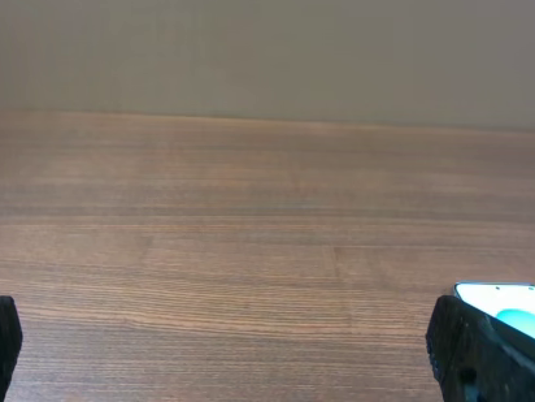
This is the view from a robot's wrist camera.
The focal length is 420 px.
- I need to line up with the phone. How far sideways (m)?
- right by 0.220m
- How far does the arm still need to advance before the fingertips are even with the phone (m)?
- around 0.169m
